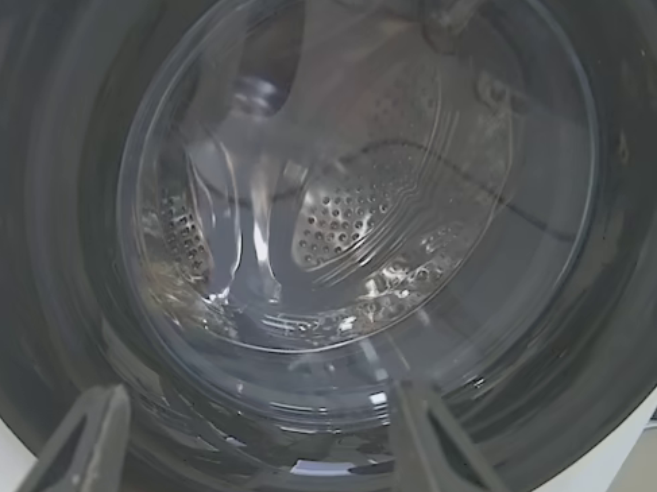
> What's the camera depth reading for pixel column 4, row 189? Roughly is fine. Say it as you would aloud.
three hundred thirty-four millimetres
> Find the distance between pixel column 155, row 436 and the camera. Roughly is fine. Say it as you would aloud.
four hundred thirteen millimetres
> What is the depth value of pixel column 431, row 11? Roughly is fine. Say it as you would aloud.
three hundred ninety-two millimetres
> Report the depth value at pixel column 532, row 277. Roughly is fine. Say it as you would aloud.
four hundred seventy-seven millimetres
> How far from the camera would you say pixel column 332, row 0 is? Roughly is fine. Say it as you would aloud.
three hundred seventy-six millimetres
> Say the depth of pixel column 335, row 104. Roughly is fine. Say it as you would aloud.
four hundred twenty-one millimetres
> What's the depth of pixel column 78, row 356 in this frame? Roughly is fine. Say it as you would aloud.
three hundred eighty-four millimetres
